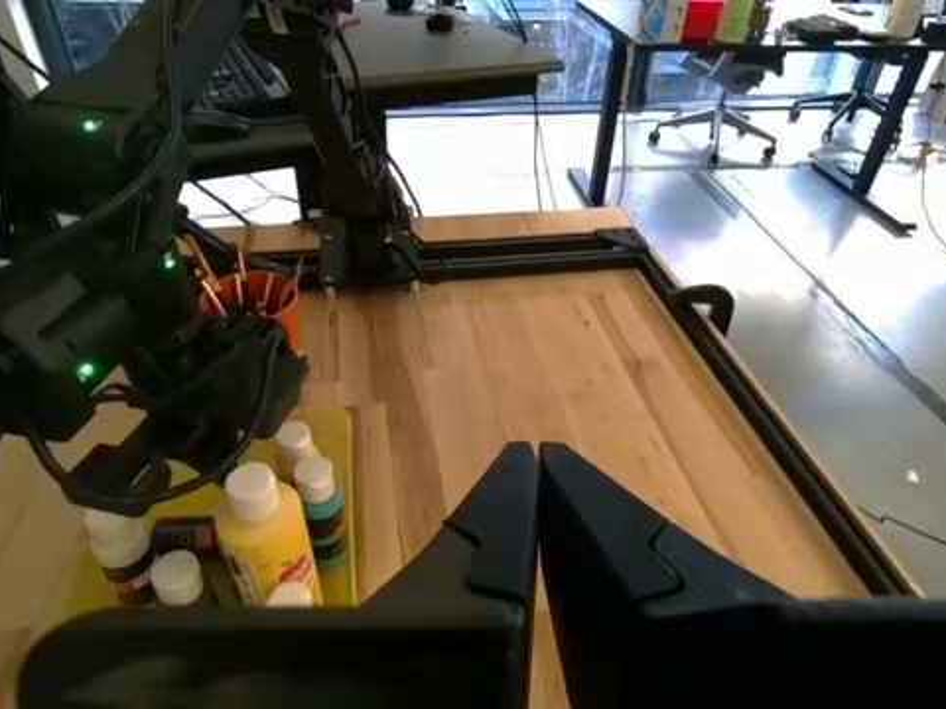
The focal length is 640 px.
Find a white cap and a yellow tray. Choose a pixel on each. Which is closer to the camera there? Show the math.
White cap: pixel (249, 483), depth ≈ 35.9 cm
Yellow tray: pixel (87, 589), depth ≈ 47.7 cm
Depths: 35.9 < 47.7
Closer: white cap
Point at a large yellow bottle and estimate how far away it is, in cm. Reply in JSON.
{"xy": [263, 532], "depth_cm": 36.2}
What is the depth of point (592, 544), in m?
0.070
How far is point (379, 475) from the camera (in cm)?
58.0
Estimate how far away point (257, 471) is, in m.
0.365
